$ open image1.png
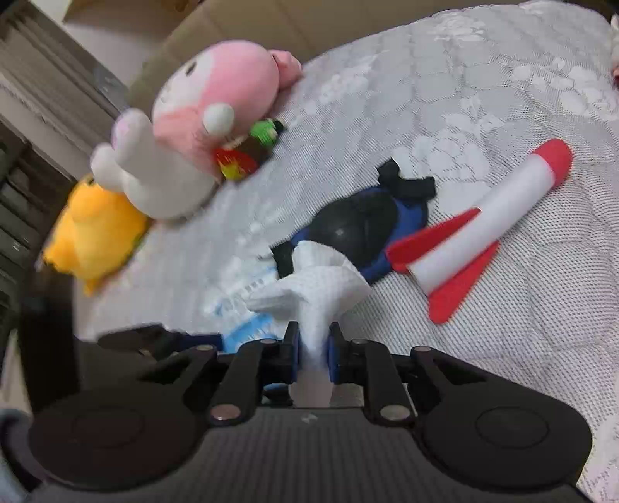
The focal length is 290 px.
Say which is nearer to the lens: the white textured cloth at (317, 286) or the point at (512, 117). The white textured cloth at (317, 286).
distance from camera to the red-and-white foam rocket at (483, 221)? 0.164m.
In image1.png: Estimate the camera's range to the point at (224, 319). 0.296m.
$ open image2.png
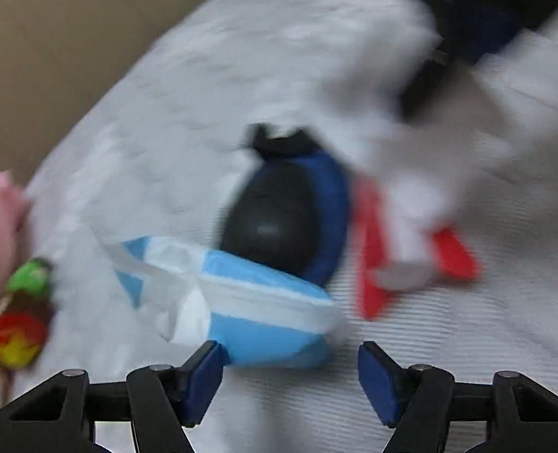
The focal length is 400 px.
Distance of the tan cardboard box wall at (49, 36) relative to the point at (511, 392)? 0.764m.
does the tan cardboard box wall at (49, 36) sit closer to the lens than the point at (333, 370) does No.
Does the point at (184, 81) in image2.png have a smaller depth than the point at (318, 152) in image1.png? No.
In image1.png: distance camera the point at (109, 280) 0.643m.
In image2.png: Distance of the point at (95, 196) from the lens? 0.417m.
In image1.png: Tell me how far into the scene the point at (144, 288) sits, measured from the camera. 0.461m.
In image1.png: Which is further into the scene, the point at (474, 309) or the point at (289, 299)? The point at (474, 309).
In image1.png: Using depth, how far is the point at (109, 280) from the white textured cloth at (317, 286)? 0.750m.
